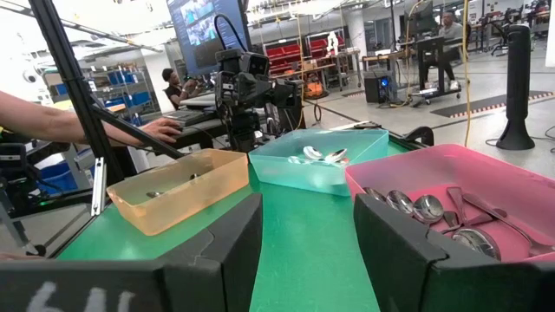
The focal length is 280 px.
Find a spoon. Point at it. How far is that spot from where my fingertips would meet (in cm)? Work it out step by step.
Where the fingertips would meet: pixel (308, 205), depth: about 10.9 cm
Spoon: pixel (428, 208), depth: about 37.3 cm
Ahead = object depth - fingertip depth = 37.3 - 10.9 = 26.4 cm
Right of the fingertips: about 18.7 cm
Down from the fingertips: about 5.0 cm
Distance = sqrt(ahead^2 + right^2 + down^2) = sqrt(26.4^2 + 18.7^2 + 5.0^2) = 32.7 cm
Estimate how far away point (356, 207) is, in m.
0.104
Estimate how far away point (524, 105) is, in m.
2.258
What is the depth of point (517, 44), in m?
2.155
